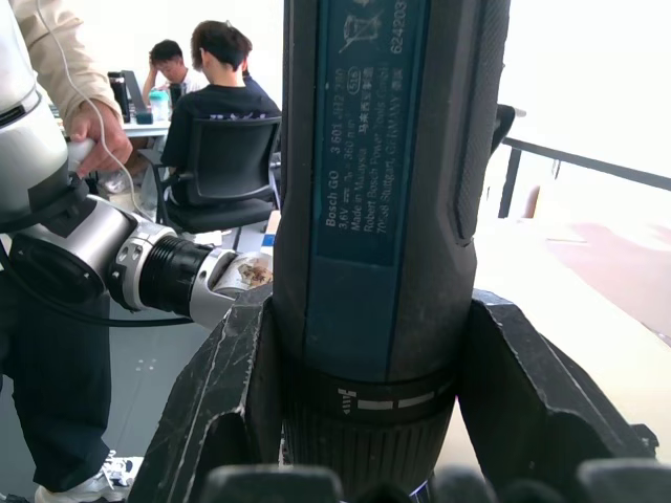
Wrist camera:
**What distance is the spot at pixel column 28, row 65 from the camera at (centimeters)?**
Around 24.1 cm.

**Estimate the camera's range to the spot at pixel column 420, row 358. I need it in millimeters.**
Roughly 72 mm from the viewpoint.

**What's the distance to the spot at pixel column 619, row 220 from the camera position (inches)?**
Close to 29.6 in.

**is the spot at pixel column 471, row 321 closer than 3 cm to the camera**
no

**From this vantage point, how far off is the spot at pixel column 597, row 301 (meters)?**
Maybe 0.441 m.

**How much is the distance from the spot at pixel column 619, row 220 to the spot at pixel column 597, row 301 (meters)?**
Straight line: 0.408 m.

